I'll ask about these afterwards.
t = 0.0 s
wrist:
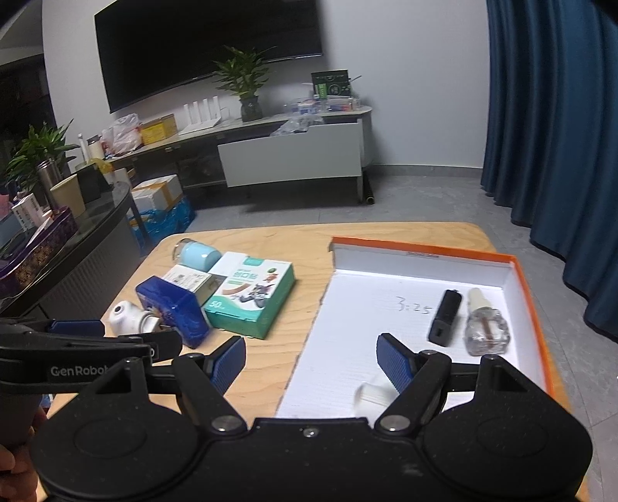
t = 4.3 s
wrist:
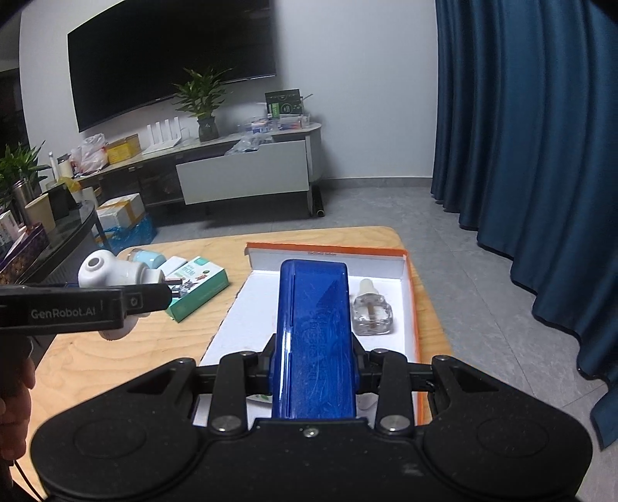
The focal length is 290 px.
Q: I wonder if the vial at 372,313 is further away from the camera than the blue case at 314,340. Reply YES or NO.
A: YES.
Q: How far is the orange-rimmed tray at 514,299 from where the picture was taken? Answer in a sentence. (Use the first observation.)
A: Its depth is about 26.3cm.
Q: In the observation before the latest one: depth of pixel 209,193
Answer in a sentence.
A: It's about 167.3cm away.
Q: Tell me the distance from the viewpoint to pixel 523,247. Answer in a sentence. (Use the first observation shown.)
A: I'd say 97.5cm.
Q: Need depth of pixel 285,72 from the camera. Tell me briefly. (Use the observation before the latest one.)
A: 126.1cm.
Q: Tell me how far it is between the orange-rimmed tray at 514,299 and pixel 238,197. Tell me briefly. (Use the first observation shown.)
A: Approximately 152.4cm.
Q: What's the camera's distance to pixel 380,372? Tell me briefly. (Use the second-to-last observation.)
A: Roughly 24.5cm from the viewpoint.
